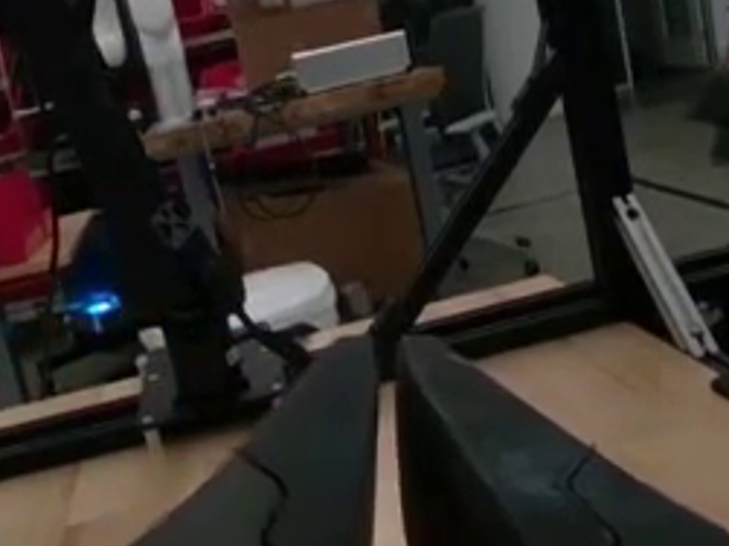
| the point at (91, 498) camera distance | 70.1 centimetres. |
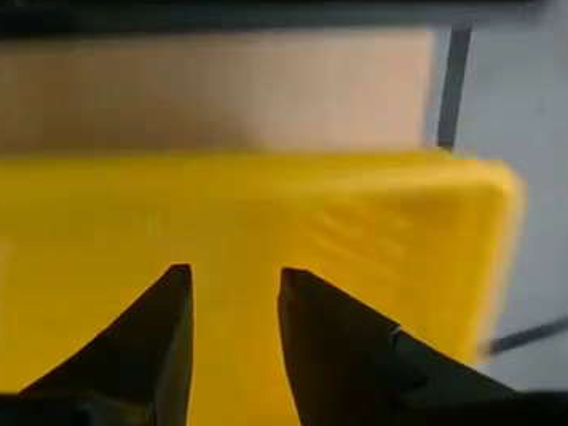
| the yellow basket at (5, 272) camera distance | 16.2 centimetres. |
